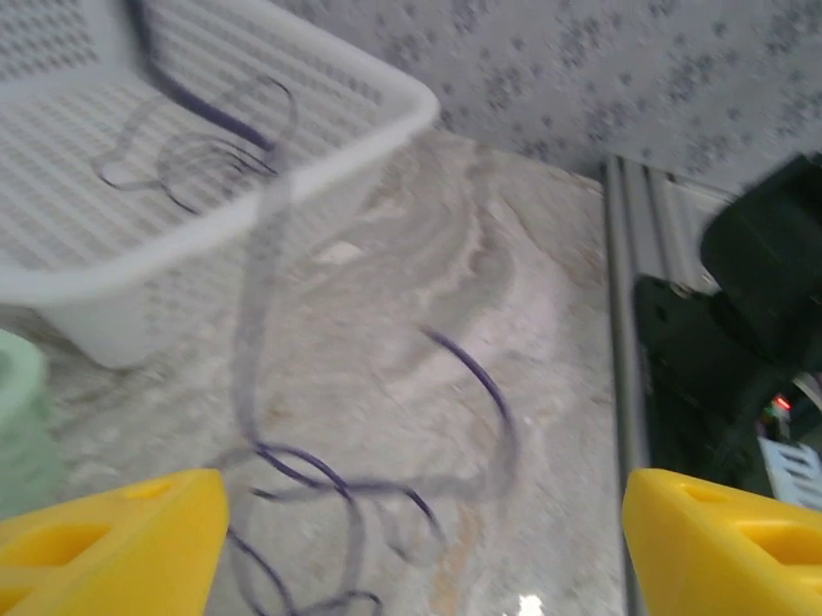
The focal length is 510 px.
<question>Would the teal basket at (32, 474) appear on the right or left if this photo were shown unmirrored?</question>
<answer>left</answer>
<question>To move the teal basket at (32, 474) away from the middle of the image, do I slide it left or right?</question>
<answer>left</answer>
